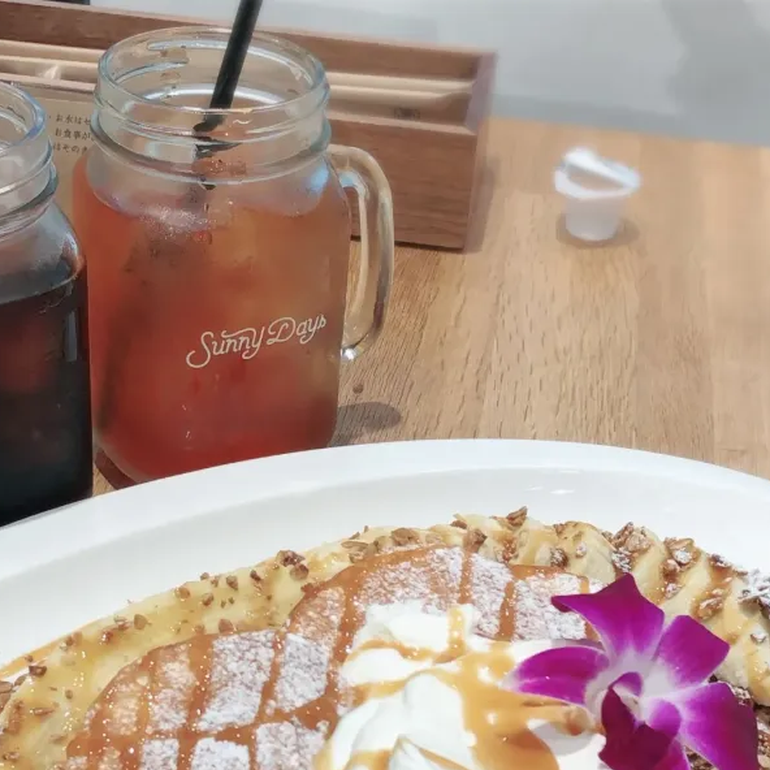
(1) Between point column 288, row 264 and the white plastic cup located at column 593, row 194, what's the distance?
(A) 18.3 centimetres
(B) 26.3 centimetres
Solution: B
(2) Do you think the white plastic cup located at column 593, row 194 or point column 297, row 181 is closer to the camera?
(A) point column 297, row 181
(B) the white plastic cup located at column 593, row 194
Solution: A
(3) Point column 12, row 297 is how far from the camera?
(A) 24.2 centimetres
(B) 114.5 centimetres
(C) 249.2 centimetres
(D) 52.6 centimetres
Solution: D
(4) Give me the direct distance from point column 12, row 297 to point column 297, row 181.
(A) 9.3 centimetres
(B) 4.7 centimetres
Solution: A
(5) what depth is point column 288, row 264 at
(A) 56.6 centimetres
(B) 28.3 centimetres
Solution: A
